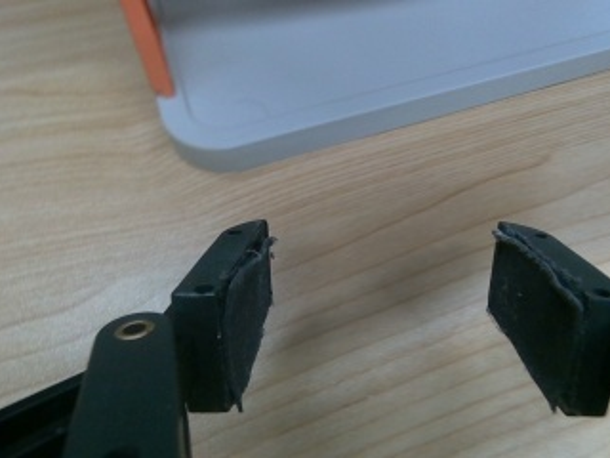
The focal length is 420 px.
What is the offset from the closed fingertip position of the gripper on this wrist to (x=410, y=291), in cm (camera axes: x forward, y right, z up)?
(1.2, 1.3, -1.1)

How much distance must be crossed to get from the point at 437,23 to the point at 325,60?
54 millimetres

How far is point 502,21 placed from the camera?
170 mm

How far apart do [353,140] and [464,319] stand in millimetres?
75

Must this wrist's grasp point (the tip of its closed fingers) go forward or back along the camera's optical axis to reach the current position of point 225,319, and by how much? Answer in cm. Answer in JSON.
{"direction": "back", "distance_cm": 4.1}

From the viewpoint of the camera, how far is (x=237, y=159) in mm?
143

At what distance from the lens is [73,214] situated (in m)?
0.142

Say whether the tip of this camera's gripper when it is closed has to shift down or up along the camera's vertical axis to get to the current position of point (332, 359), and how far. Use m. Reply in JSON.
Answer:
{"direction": "down", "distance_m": 0.029}

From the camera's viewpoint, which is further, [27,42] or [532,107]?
[27,42]

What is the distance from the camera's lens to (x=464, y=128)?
0.505ft

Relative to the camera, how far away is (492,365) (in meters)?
0.112

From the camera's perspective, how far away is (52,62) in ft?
0.581

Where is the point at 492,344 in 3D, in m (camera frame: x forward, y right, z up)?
(0.115, 0.054, -0.033)

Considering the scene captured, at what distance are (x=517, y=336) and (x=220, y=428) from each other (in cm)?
7.7

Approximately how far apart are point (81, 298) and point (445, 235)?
0.372ft

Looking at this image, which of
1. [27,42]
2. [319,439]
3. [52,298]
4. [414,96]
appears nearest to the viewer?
[319,439]

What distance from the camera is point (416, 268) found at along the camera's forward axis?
0.128 meters

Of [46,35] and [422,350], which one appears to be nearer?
[422,350]

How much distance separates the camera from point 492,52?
0.162 metres

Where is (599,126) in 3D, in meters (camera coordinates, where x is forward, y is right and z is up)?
(0.152, 0.116, 0.040)

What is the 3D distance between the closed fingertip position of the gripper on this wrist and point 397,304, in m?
0.020

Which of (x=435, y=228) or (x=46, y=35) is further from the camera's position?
(x=46, y=35)

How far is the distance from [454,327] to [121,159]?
0.412 ft

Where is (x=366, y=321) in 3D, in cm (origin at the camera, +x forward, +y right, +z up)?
(12.0, 1.8, -2.7)

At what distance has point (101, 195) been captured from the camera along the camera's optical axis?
0.475ft

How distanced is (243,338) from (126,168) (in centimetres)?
9.5

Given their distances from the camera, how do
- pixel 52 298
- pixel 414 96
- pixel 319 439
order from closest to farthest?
1. pixel 319 439
2. pixel 52 298
3. pixel 414 96
